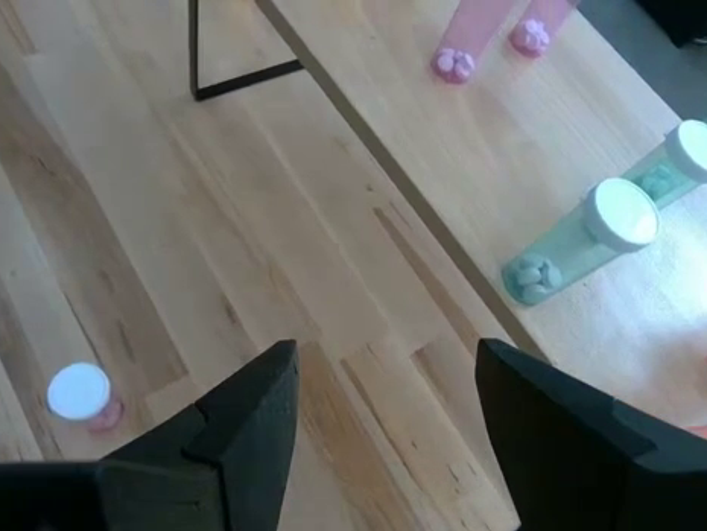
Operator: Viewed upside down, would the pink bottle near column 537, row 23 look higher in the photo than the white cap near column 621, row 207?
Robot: No
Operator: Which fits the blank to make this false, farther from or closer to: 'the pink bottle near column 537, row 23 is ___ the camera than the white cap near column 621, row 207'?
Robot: Closer to
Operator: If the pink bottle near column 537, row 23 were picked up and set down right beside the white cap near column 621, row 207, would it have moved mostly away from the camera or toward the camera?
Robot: Toward the camera
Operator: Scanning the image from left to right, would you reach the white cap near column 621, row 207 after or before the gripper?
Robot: After
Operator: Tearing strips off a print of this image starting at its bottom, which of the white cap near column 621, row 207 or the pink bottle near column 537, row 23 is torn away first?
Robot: The white cap
